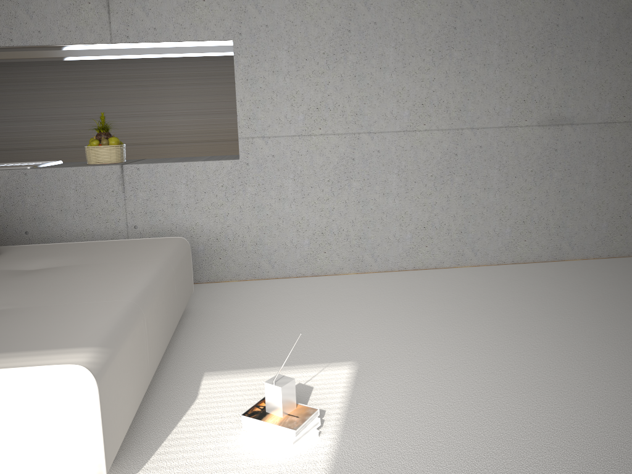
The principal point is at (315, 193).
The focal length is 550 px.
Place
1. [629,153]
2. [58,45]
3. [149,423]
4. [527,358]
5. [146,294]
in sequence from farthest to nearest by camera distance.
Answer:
[629,153]
[58,45]
[527,358]
[146,294]
[149,423]

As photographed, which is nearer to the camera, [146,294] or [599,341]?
[146,294]

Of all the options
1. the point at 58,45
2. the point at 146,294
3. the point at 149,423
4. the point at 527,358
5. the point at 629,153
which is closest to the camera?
the point at 149,423

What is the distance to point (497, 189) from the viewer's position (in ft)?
15.3

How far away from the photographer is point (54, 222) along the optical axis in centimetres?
439

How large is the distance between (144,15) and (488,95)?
2.86 metres

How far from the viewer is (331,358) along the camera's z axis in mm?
2961

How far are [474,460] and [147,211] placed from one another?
3220 millimetres

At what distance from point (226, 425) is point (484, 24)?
3.67 meters

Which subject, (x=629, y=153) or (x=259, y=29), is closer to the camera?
(x=259, y=29)

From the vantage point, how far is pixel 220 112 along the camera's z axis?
8406mm

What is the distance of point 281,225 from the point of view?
4.55 m

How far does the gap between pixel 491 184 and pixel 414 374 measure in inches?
93.7

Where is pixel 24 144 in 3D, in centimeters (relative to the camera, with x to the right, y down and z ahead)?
(-438, -74, 822)

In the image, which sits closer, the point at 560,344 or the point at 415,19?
the point at 560,344

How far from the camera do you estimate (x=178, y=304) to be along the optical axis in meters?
3.30

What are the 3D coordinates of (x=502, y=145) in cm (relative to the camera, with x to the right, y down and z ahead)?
(158, -40, 463)

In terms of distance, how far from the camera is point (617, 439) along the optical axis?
2124mm

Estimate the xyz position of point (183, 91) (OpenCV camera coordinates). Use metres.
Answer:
(-2.02, -1.56, 8.32)

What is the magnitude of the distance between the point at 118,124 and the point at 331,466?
23.9 feet

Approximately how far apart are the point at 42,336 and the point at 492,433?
1.79 m

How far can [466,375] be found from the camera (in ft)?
8.87

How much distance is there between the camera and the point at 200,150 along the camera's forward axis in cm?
844
